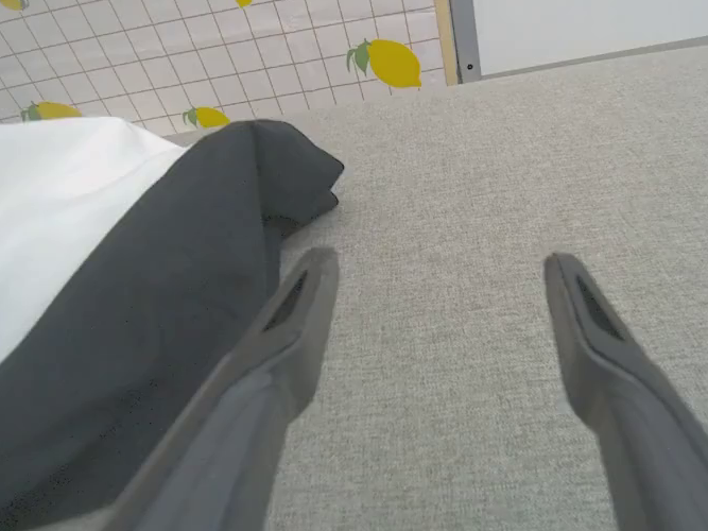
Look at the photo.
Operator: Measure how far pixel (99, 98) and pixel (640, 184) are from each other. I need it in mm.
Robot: 942 millimetres
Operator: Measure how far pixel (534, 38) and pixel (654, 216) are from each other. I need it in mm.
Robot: 896 millimetres
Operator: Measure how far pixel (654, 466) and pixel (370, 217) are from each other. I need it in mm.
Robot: 206 millimetres
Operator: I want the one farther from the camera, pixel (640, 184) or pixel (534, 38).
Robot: Pixel (534, 38)
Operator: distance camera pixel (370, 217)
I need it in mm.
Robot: 261 millimetres
